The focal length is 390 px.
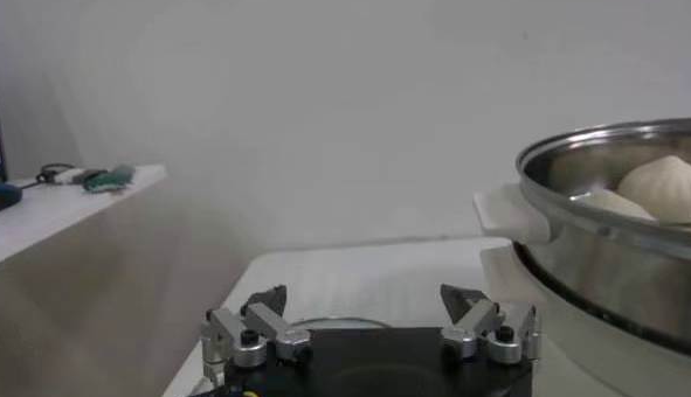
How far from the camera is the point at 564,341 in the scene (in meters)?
0.284

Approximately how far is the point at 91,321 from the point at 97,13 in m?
0.642

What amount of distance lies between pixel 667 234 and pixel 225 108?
2.019ft

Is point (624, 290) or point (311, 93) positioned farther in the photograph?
point (311, 93)

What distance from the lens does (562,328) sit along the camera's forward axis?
27.9 cm

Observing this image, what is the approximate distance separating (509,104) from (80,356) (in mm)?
1064

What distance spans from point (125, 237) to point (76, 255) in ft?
0.421

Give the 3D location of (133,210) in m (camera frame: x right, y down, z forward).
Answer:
(-0.412, 0.024, 0.742)

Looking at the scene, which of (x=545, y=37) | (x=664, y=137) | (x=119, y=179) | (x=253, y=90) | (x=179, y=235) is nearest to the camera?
(x=664, y=137)

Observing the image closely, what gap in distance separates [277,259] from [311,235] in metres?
0.077

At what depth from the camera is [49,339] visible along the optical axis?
2.885ft

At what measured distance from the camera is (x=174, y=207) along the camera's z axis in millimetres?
731

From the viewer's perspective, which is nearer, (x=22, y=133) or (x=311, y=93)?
(x=311, y=93)

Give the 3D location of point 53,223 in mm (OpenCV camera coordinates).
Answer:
(-310, 27, 403)

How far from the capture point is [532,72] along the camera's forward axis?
0.585 m

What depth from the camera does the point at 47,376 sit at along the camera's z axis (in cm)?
92.2

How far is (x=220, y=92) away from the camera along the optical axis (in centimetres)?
64.8

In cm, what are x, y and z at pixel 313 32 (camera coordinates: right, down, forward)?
(-4.9, -25.8, 59.7)

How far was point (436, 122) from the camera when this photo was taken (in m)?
0.627

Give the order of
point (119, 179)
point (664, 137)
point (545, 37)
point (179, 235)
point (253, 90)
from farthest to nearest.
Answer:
point (179, 235) → point (253, 90) → point (545, 37) → point (119, 179) → point (664, 137)

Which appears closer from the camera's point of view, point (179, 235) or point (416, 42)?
point (416, 42)

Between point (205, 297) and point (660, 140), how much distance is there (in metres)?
0.784

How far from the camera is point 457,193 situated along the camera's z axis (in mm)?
666
